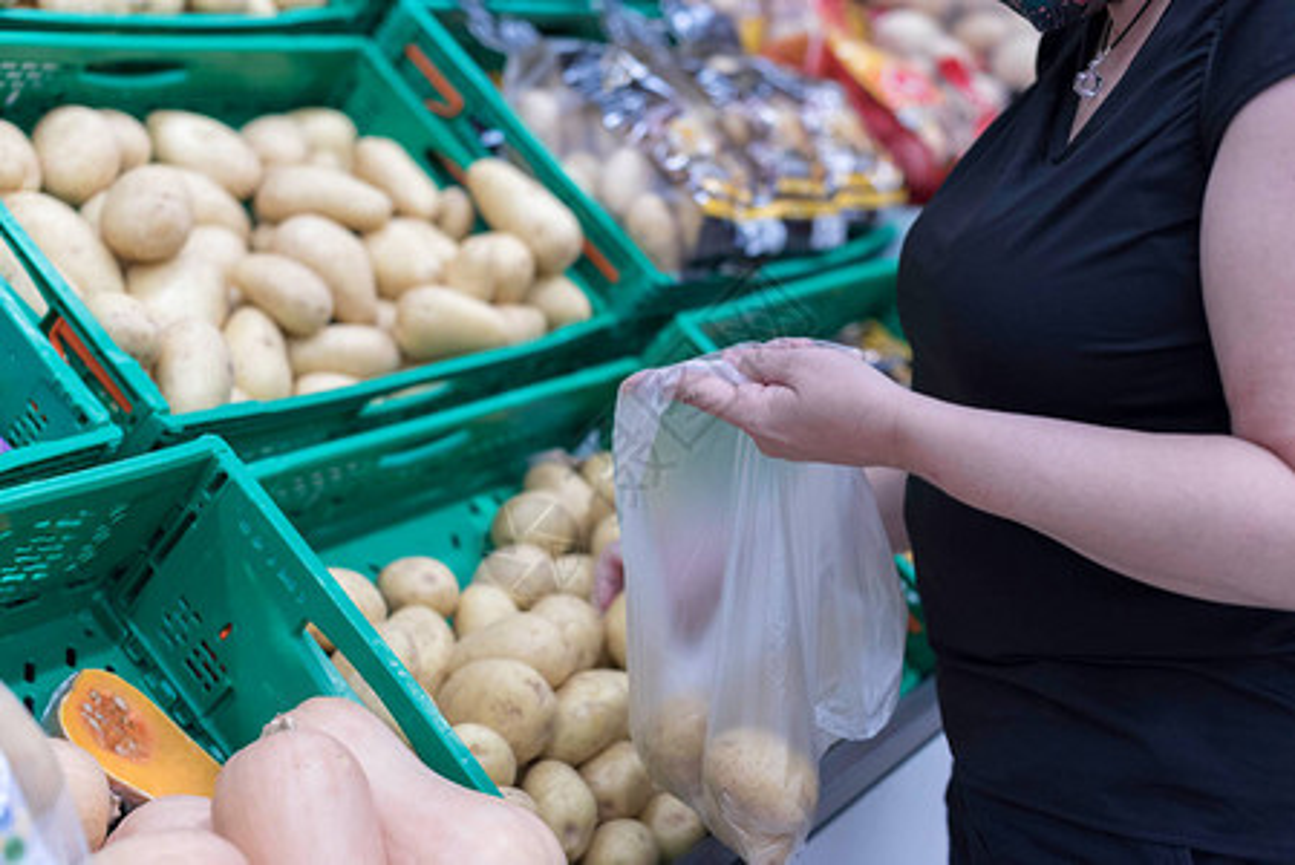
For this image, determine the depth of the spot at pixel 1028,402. 1.150 m from the camera.
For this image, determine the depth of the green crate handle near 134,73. 1.683 m from the camera.
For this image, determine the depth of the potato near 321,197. 1.707 m from the camera.
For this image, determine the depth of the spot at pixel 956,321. 1.162 m from the camera.
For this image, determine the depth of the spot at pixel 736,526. 1.296 m from the camera.
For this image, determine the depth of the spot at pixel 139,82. 1.671 m from the camera.
